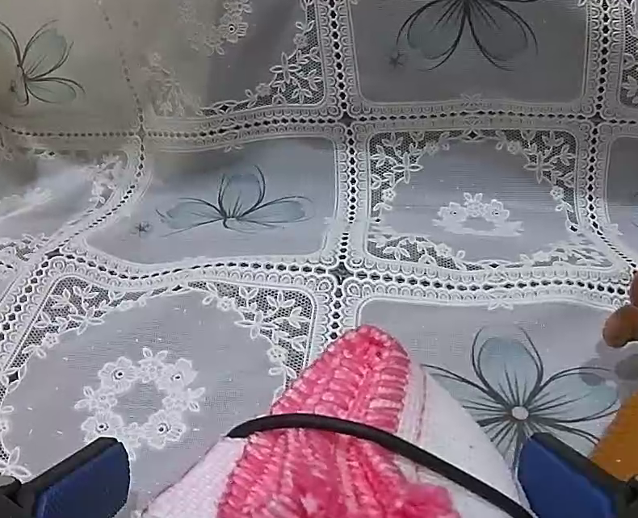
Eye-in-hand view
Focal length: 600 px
Question: distance from camera to point <543, 492>? In centimeters, please. Digits only.
Answer: 11.3

Question: Am I right that point <94, 18> is closer to the camera than point <300, 504>, or not? Answer yes or no.
Answer: no

Question: whether point <35, 446> is farther from the viewer than point <375, 71>
Answer yes or no.
Answer: no

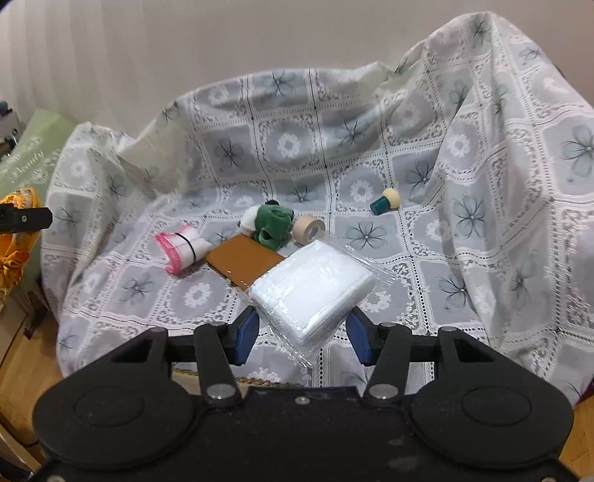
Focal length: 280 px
Question: distance from camera to point <326, 324>? In centimeters, please. Digits only.
Answer: 12.1

Question: Am I right that point <489, 353> is closer to the camera than point <474, 257>, or not? Answer yes or no.
Answer: yes

Question: whether point <204, 175> is farther from the viewer than point <464, 214>
Answer yes or no.
Answer: yes

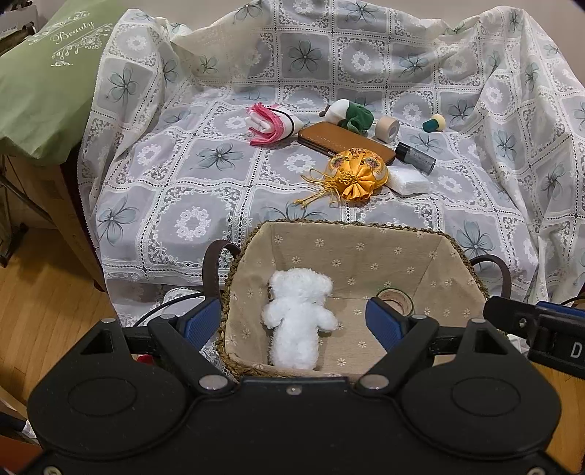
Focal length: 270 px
Question: distance from camera to point <203, 166>? In centimeters, please. Digits only.
Answer: 36.0

Question: Am I right that point <176, 405> is closer to the camera than point <237, 345>, or not? Answer yes or no.
Answer: yes

Question: whether point <211, 47> is farther from the viewer than point <160, 289>
Answer yes or no.
Answer: yes

